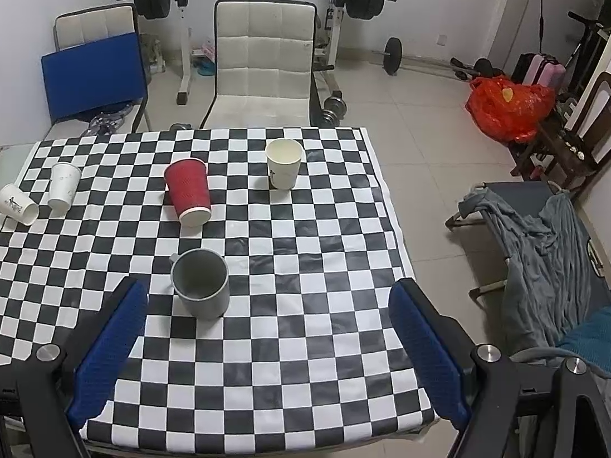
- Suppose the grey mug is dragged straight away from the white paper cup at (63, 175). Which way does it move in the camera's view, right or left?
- right
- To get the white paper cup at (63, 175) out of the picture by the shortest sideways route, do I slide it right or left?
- left
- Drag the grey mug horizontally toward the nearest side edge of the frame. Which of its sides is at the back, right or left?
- right
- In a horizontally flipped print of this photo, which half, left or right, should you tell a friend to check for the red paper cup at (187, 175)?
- right
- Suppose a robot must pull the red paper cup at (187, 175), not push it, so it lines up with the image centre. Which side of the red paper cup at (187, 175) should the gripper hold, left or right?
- right
